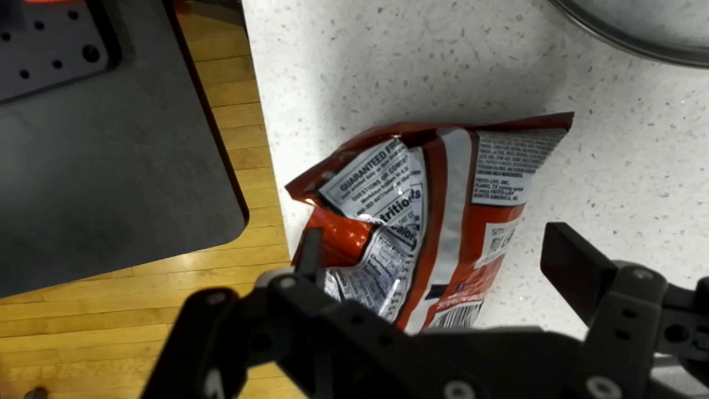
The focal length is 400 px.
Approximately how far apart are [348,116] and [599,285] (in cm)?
13.6

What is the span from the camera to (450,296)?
0.19 metres

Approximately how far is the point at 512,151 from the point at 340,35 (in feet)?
0.32

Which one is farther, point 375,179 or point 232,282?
point 232,282

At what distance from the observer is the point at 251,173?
1128 millimetres

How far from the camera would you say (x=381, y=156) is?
0.552 feet

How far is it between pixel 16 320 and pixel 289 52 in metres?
1.64

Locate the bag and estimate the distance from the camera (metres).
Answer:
[443, 183], 0.167 metres

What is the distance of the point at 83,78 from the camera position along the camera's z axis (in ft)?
0.94

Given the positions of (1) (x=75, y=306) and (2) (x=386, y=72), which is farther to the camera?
(1) (x=75, y=306)

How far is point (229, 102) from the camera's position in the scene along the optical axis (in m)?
1.06

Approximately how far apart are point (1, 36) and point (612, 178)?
1.293 feet

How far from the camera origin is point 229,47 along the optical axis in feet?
3.33

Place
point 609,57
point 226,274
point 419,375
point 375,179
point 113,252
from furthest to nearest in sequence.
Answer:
1. point 226,274
2. point 113,252
3. point 609,57
4. point 375,179
5. point 419,375

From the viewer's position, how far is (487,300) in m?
0.24

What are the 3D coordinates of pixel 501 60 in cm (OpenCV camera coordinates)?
(7.0, -6.6, 19.9)

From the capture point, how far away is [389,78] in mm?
203

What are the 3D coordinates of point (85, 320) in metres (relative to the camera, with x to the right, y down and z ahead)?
(-0.887, 0.409, 1.315)
